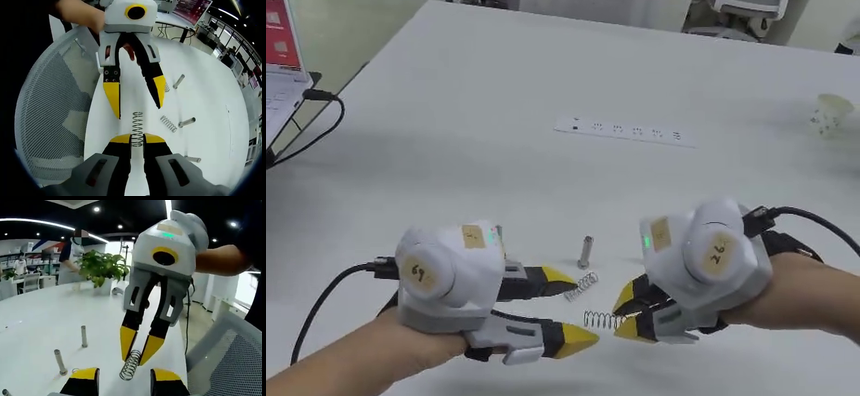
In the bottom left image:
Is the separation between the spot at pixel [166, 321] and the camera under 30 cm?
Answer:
Yes
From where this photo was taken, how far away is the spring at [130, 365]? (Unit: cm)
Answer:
Looks like 12.9 cm.
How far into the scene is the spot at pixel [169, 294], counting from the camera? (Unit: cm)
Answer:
Around 14.6 cm.
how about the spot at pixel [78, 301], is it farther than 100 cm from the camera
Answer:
No
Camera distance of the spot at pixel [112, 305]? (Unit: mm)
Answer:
Roughly 606 mm from the viewpoint.
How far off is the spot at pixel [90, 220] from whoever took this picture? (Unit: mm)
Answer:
Roughly 3523 mm from the viewpoint.
